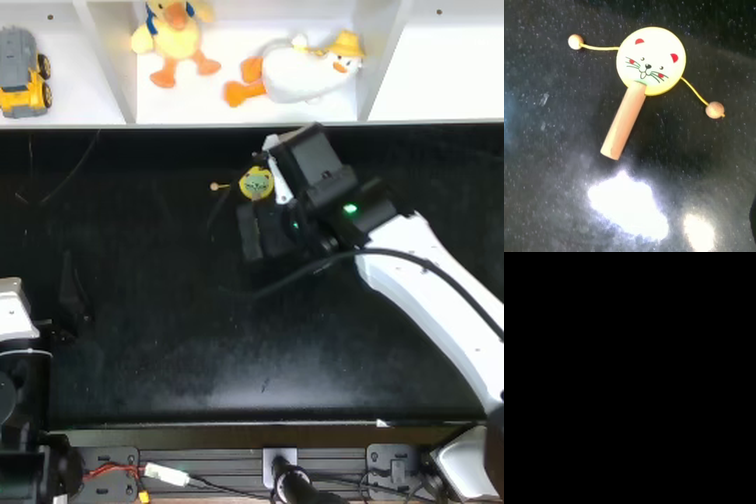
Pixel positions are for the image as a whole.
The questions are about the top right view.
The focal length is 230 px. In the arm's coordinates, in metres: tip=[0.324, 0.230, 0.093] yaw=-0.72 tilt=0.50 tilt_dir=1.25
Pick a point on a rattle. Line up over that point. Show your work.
Rattle: at (646, 78)
Where the gripper would land: (633, 163)
Gap right in the picture ≈ 0.008 m
Gap up in the picture ≈ 0.065 m
Picture right, in the arm's axes = (cos(yaw), sin(yaw)) = (cos(-0.72), sin(-0.72)) = (0.752, -0.659)
Picture up, in the arm's axes = (-sin(yaw), cos(yaw)) = (0.659, 0.752)
Move = gap right × picture right + gap up × picture up = 0.008 × (0.752, -0.659) + 0.065 × (0.659, 0.752) = (0.049, 0.044) m
Target = tip + move = (0.324, 0.230) + (0.049, 0.044) = (0.373, 0.274) m
Length of the move = √(0.049² + 0.044²) = 0.066 m
Already lined up (within 0.02 m)? 0.066 ≥ 0.02, so no
